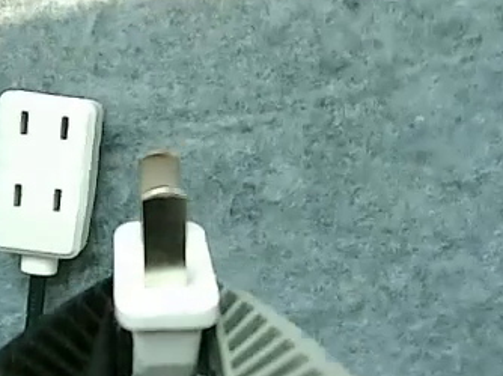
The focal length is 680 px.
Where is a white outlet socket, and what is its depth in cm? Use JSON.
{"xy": [45, 173], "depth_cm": 20.5}
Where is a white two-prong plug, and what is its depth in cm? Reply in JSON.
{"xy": [164, 286], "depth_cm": 11.4}
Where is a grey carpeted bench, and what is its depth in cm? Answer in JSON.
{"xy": [420, 133], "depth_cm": 23.4}
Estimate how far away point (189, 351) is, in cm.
11.6
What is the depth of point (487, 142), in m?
0.24
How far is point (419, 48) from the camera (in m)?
0.23
